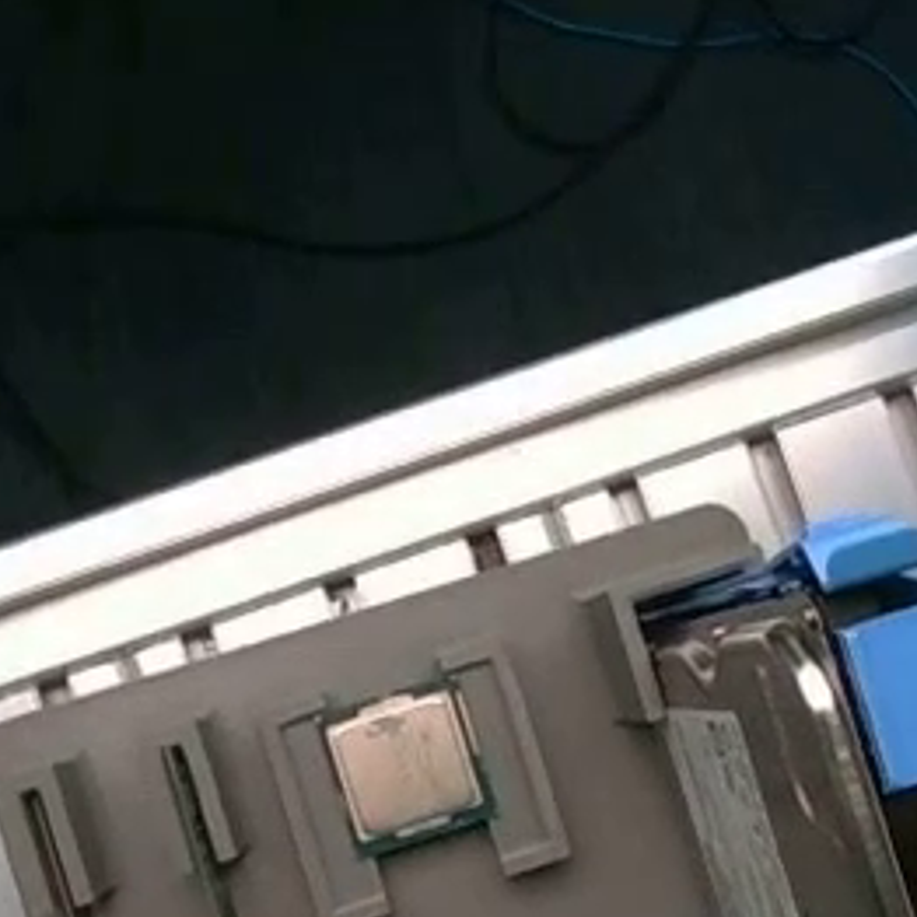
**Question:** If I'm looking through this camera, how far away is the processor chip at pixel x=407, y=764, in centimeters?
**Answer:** 34.6 cm

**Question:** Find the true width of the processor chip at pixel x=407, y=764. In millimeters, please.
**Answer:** 34 mm

